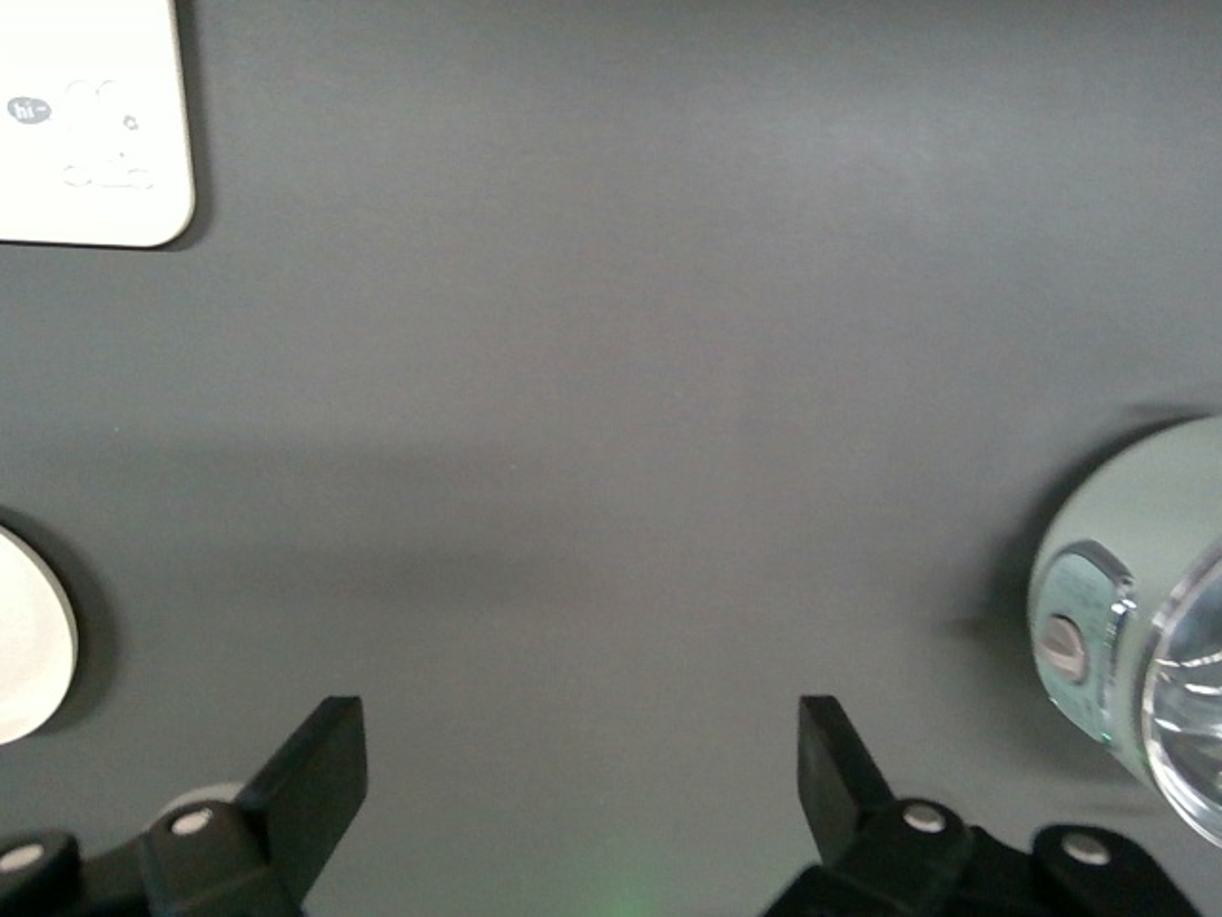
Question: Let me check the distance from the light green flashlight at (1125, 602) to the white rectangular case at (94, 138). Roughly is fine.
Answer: Approx. 68 centimeters

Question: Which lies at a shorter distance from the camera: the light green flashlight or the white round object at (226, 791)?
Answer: The light green flashlight

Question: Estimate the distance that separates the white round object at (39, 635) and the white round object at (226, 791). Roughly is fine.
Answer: Approx. 19 centimeters

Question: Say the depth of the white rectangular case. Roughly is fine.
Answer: Approx. 46 centimeters

